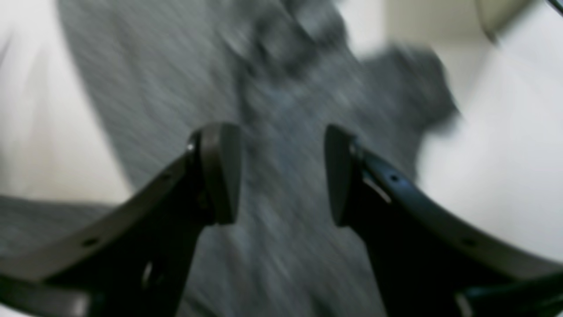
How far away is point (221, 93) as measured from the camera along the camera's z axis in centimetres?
23.4

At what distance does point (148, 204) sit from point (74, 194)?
176 mm

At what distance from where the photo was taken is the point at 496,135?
0.946 feet

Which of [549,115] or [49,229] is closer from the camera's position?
[49,229]

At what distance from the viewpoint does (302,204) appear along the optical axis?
220 millimetres

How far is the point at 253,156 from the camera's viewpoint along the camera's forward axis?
22.1 cm

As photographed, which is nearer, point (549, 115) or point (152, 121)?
point (152, 121)

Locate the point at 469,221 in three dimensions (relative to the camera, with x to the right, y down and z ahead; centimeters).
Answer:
(19.5, 6.5, 24.8)

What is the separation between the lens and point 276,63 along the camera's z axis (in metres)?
0.256

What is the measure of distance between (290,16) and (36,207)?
11.68 inches

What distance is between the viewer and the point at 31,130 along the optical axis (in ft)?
0.636

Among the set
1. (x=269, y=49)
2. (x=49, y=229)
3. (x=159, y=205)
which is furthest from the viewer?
(x=269, y=49)

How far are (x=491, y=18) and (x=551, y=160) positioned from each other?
0.209m

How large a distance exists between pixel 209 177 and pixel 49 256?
0.042 meters

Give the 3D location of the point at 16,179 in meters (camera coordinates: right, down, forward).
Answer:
(-0.208, 0.016, 0.185)

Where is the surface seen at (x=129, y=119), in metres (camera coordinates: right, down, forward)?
(-0.134, -0.035, 0.211)

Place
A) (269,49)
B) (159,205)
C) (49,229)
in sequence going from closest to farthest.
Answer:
(159,205), (49,229), (269,49)

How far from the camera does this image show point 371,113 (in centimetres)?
26.2

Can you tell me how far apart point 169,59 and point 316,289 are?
0.816 feet

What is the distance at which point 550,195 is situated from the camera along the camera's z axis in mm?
280

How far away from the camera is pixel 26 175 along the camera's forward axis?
7.34 inches

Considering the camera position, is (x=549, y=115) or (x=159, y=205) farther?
(x=549, y=115)

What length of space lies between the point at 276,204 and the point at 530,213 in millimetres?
290
